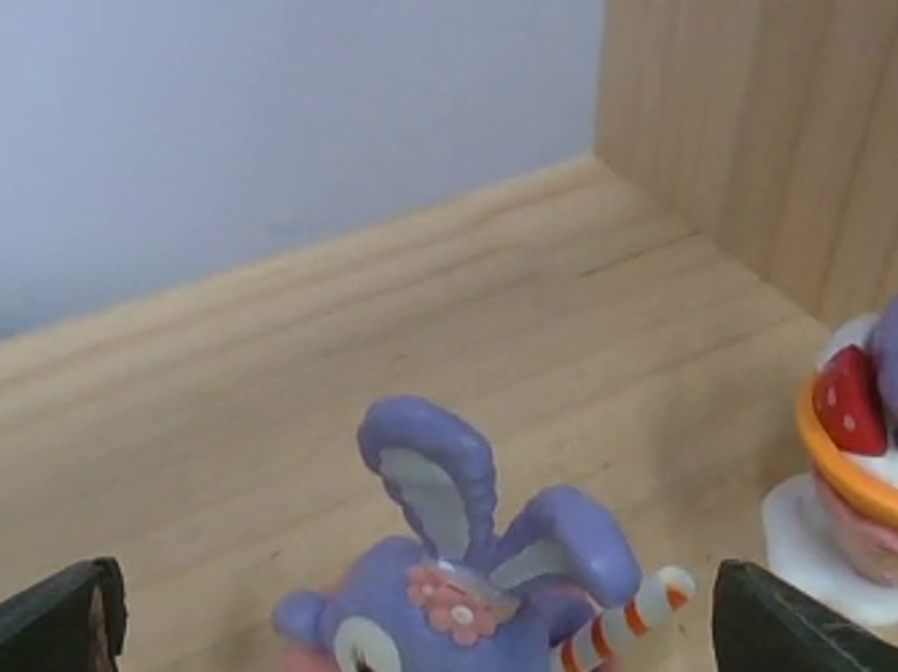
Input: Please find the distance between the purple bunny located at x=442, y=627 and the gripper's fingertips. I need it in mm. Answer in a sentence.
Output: The gap between the jaw tips and the purple bunny located at x=442, y=627 is about 9 mm.
